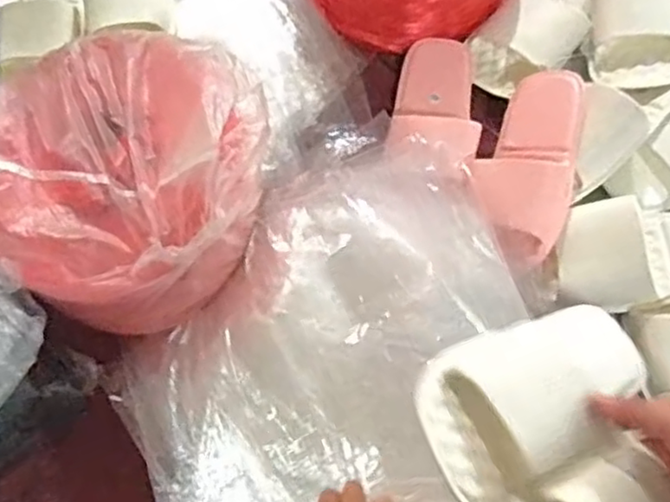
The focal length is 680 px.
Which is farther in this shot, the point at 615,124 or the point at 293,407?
the point at 615,124

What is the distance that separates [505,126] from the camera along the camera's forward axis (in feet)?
2.424

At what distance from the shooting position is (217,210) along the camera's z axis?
0.566 m

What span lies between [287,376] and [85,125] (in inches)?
11.79

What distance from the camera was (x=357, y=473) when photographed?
0.581 m

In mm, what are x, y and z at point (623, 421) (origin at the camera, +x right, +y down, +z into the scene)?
(176, 105, 423)

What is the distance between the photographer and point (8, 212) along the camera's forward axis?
1.840 feet

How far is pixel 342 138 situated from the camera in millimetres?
762

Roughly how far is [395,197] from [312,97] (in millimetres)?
170

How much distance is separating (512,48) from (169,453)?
1.866ft

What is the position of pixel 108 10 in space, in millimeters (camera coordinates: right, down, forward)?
(-267, -283, 785)

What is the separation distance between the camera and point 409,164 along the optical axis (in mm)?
677

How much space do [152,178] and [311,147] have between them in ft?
0.715

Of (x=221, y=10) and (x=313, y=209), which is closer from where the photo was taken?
(x=313, y=209)

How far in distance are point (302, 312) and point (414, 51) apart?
0.341 meters

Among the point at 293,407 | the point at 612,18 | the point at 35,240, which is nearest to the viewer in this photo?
the point at 35,240

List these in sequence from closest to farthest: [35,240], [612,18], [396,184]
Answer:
1. [35,240]
2. [396,184]
3. [612,18]

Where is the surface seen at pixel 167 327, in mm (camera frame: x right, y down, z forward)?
(-172, 78, 683)

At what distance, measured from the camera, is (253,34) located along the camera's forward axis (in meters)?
0.794

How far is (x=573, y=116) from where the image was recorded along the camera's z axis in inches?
27.38

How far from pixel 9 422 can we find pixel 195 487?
0.605 ft

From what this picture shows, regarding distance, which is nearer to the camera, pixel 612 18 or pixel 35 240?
pixel 35 240

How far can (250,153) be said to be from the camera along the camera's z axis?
1.908ft
